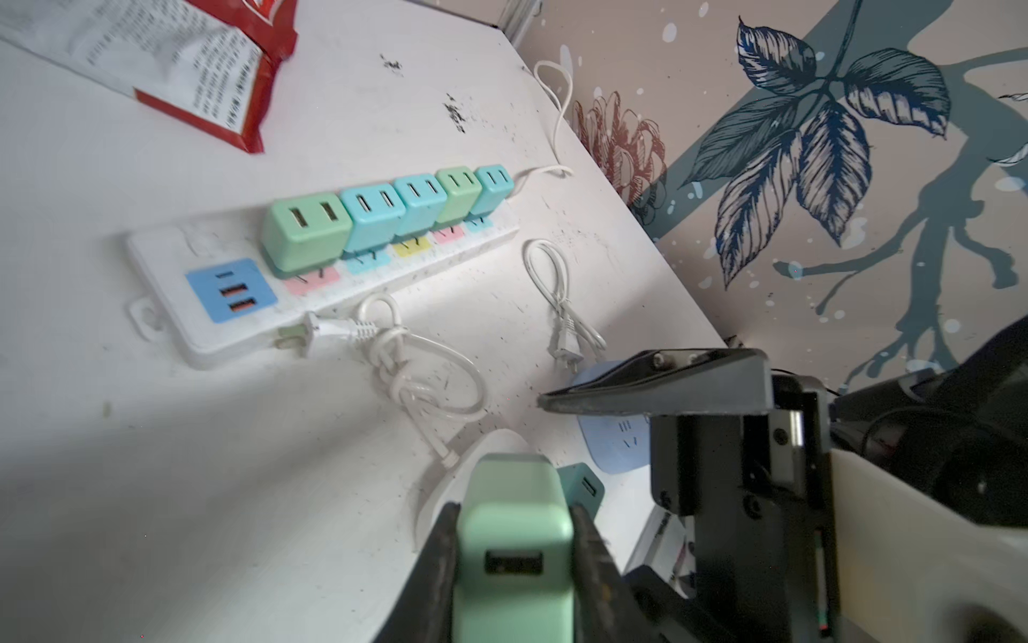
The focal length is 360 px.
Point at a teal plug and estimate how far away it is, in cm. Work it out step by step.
Pixel: (515, 532)
Opposite edges: (460, 548), (571, 548)
Size in pixels = 571 - 460 = 111 px
Actual size: about 2.4 cm
Distance = focal length * actual size / size in pixels = 360 * 2.4 / 111 = 7.8 cm
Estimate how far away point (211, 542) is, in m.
0.182
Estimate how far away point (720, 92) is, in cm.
55.9
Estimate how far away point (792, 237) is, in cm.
56.2
